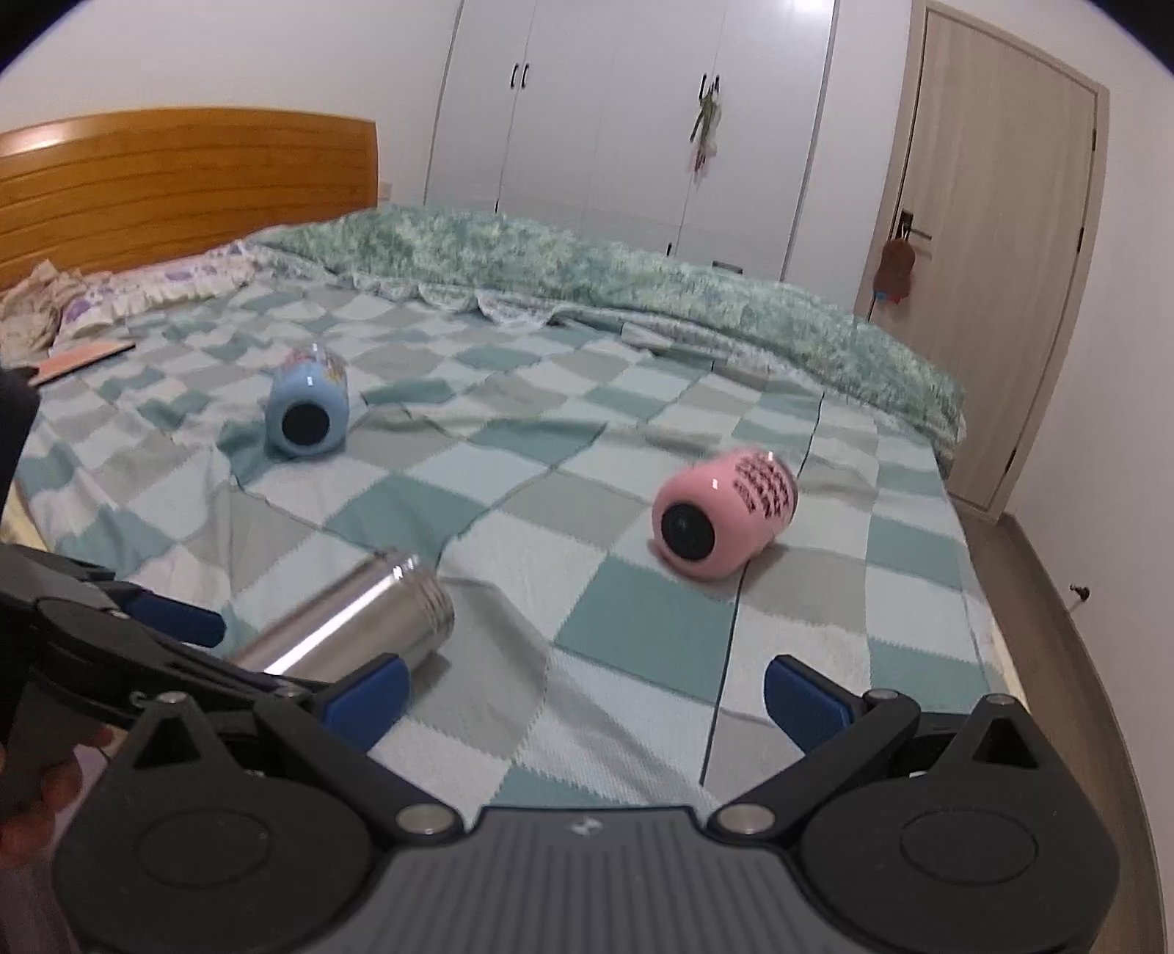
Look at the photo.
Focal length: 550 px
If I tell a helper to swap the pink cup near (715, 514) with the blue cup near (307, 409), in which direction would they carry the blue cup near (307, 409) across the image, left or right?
right

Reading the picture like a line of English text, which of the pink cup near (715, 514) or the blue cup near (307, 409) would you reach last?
the pink cup

